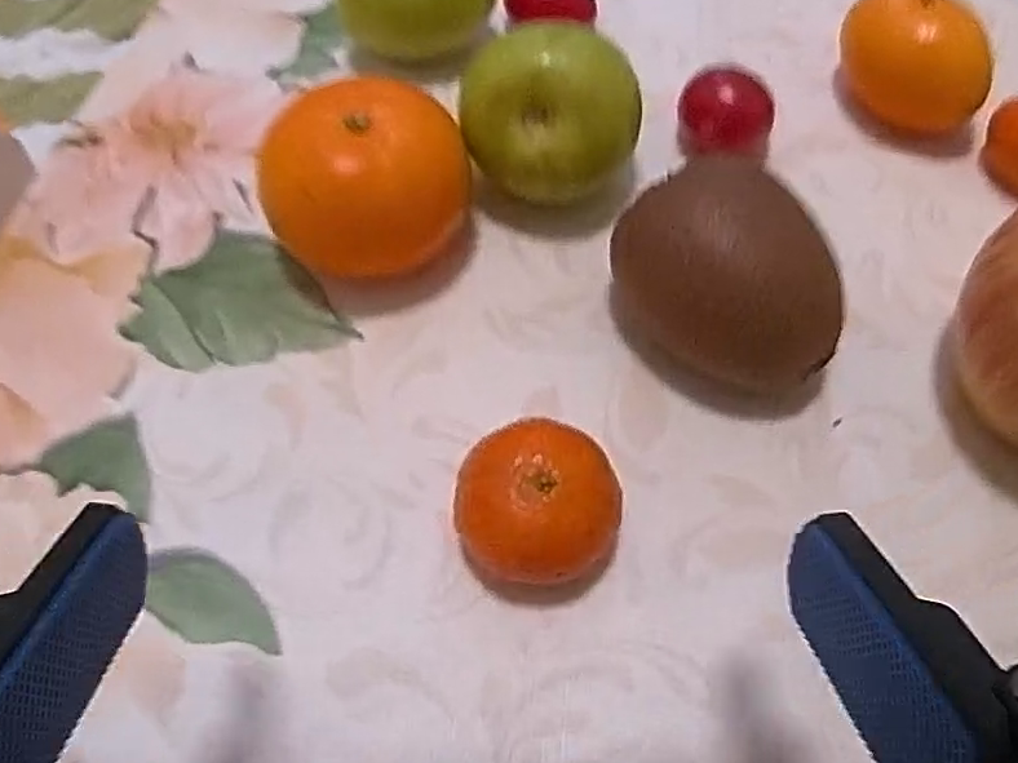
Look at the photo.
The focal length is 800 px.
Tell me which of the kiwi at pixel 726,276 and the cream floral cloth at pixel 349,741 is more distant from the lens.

The kiwi

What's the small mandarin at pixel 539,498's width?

35 mm

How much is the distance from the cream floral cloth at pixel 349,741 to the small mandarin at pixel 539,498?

68 mm

